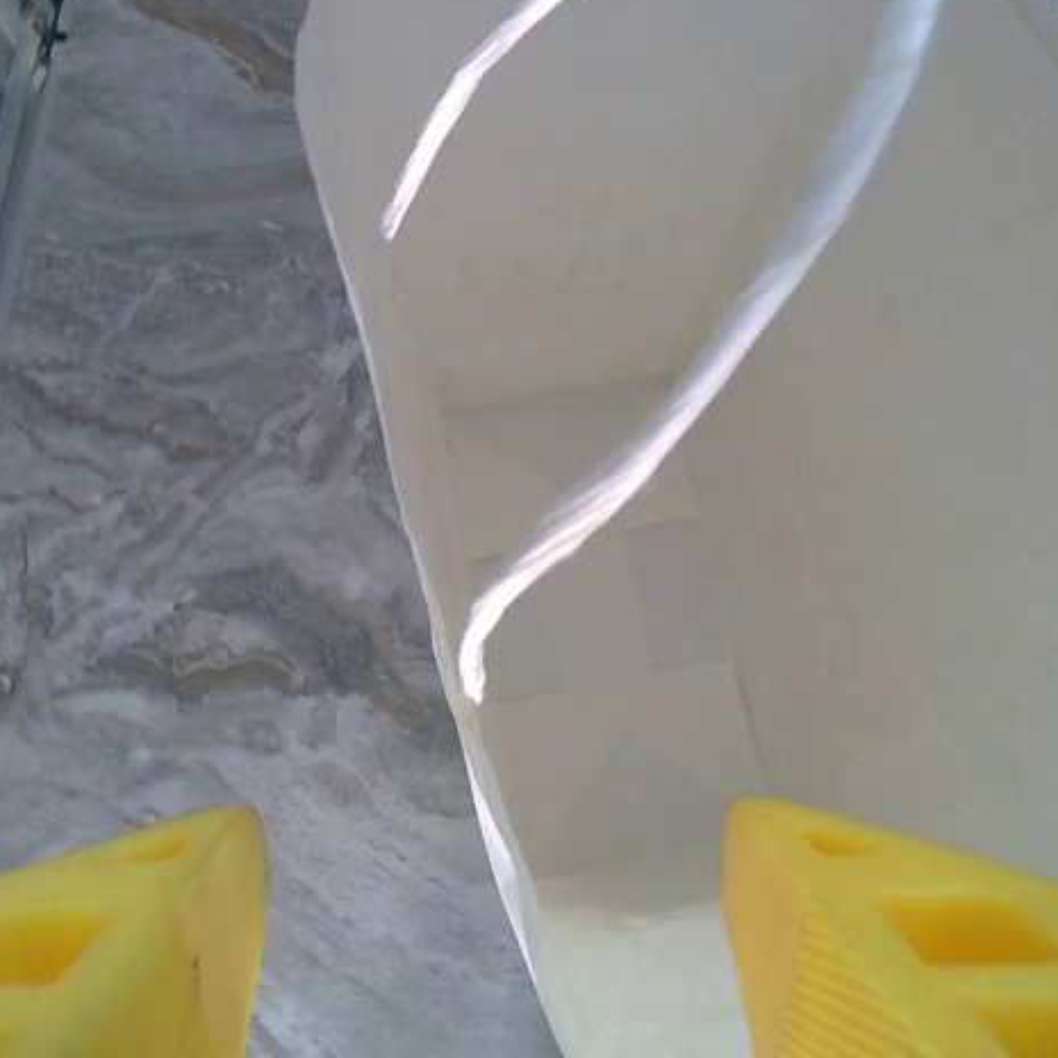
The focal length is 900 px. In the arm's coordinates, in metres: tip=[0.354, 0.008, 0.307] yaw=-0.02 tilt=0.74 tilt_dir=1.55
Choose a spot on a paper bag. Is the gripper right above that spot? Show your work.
Paper bag: pixel (774, 624)
Going straight down, the gripper lands at: (485, 802)
Offset right in the picture ≈ 0.114 m
Offset up in the picture ≈ 0.067 m
Picture right, in the arm's axes = (cos(yaw), sin(yaw)) = (cos(-0.02), sin(-0.02)) = (1.000, -0.020)
Picture up, in the arm's axes = (-sin(yaw), cos(yaw)) = (0.020, 1.000)
Move = offset right × picture right + offset up × picture up = 0.114 × (1.000, -0.020) + 0.067 × (0.020, 1.000) = (0.115, 0.065) m
New position = tip + move = (0.354, 0.008) + (0.115, 0.065) = (0.469, 0.073) m
Distance to move = √(0.115² + 0.065²) = 0.132 m
Lined up (within 0.02 m)? 0.132 ≥ 0.02, so no
